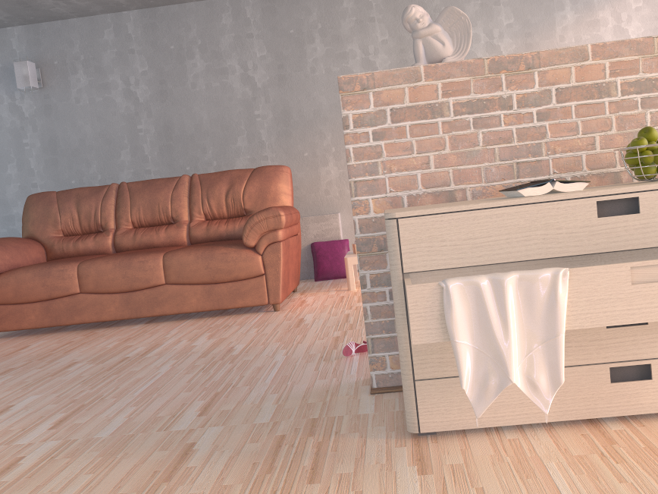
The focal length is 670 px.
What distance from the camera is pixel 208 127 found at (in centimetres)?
591

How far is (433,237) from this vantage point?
1.74m

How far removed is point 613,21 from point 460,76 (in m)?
4.13

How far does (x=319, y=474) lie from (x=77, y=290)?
3114mm

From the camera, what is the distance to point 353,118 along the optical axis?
7.17 feet

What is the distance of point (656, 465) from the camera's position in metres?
1.47

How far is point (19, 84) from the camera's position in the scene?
5.85 metres

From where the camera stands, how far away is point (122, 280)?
426cm

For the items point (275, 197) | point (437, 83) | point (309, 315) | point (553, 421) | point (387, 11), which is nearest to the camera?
point (553, 421)

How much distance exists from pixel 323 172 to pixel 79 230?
6.72 ft

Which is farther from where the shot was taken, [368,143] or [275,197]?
[275,197]

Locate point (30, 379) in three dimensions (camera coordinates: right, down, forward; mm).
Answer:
(-1363, 607, 3093)

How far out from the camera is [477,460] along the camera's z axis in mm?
1615

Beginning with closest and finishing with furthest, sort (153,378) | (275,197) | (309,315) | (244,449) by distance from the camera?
(244,449), (153,378), (309,315), (275,197)

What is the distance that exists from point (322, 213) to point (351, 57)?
1.36m

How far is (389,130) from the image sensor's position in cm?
218

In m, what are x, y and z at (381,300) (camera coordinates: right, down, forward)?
(0.18, 0.18, 2.23)

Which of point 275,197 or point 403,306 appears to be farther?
point 275,197

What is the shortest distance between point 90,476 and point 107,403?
0.75 meters

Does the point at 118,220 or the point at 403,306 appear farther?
the point at 118,220

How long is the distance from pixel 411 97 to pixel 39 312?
10.4 feet

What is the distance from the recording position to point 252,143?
232 inches

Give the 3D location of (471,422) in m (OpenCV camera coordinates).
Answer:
(0.38, 0.47, 1.77)
